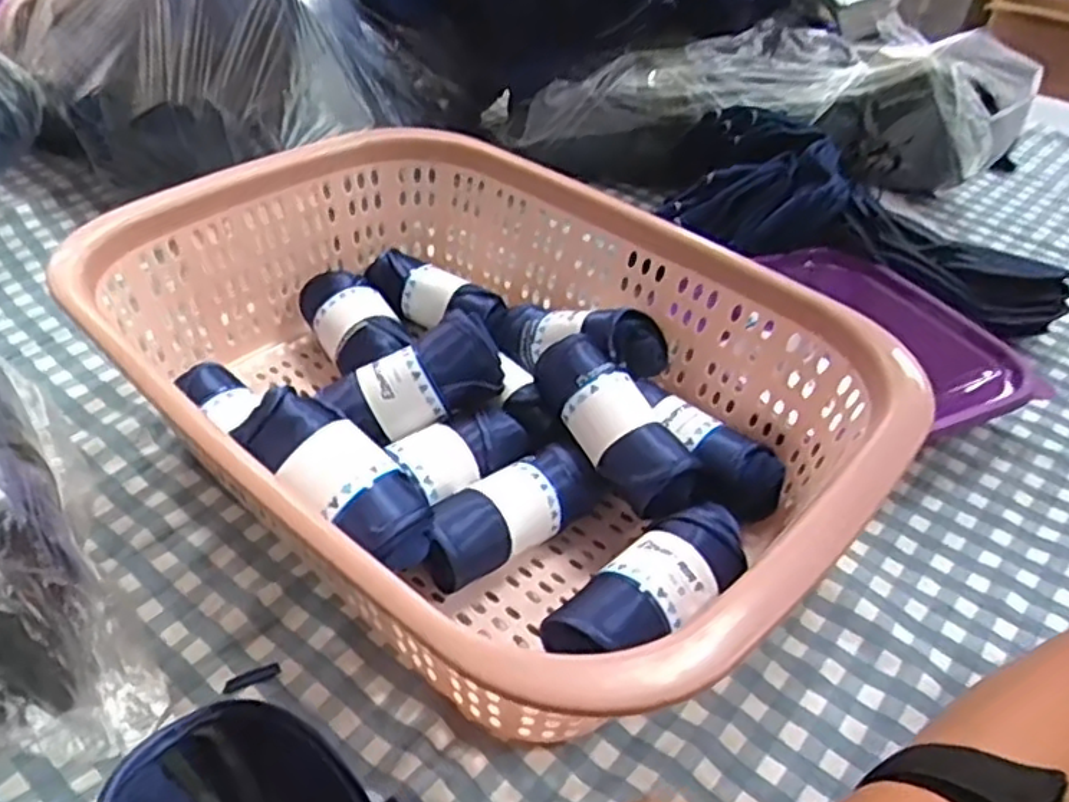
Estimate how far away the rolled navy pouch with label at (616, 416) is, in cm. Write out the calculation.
Edges: (551, 344), (680, 509)
Actual size ~ 10.4 cm
Size in pixels = sqrt((680 - 551)**2 + (509 - 344)**2) = 209 px
Focal length ~ 820 px
Depth = focal length * actual size / size in pixels = 820 * 10.4 / 209 = 40.8 cm
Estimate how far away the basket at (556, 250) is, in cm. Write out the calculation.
Edges: (209, 176), (719, 681)
Actual size ~ 36.0 cm
Size in pixels = sqrt((719 - 209)**2 + (681 - 176)**2) = 718 px
Depth = focal length * actual size / size in pixels = 820 * 36.0 / 718 = 41.1 cm
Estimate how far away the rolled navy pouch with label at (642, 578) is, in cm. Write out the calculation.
Edges: (552, 653), (718, 505)
Actual size ~ 9.6 cm
Size in pixels = sqrt((718 - 552)**2 + (653 - 505)**2) = 222 px
Depth = focal length * actual size / size in pixels = 820 * 9.6 / 222 = 35.5 cm
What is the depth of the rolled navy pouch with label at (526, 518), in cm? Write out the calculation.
Edges: (425, 565), (596, 473)
Actual size ~ 9.3 cm
Size in pixels = sqrt((596 - 425)**2 + (565 - 473)**2) = 194 px
Depth = focal length * actual size / size in pixels = 820 * 9.3 / 194 = 39.3 cm
